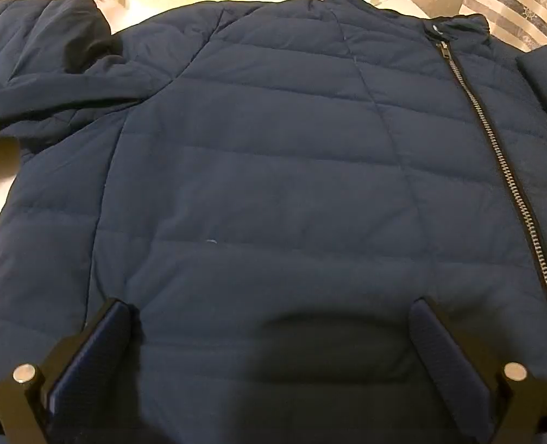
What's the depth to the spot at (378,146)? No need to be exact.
It's roughly 16 cm from the lens.
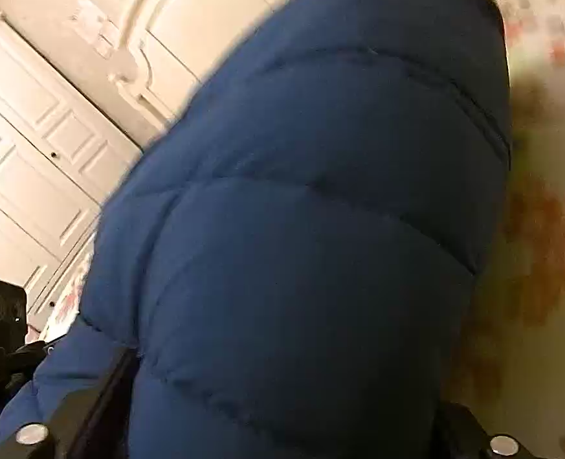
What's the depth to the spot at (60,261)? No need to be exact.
It's roughly 196 cm from the lens.
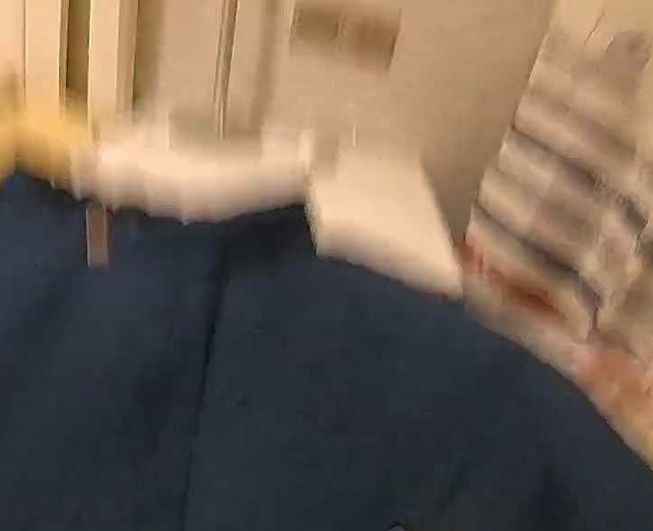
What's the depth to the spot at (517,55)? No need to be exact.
It's roughly 91 cm from the lens.
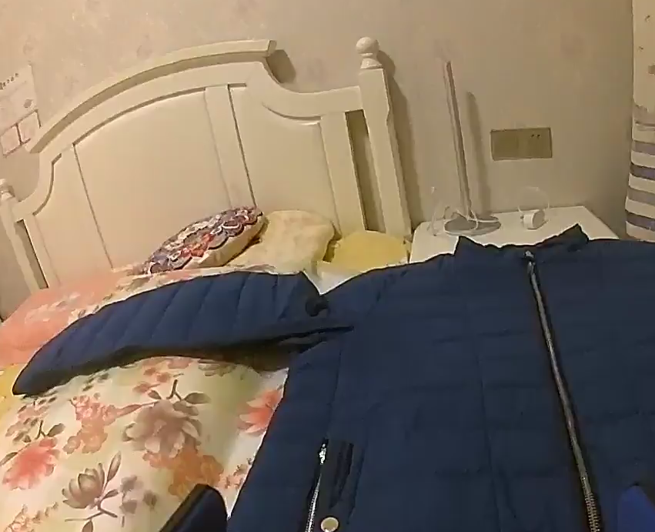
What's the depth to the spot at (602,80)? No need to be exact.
It's roughly 111 cm from the lens.
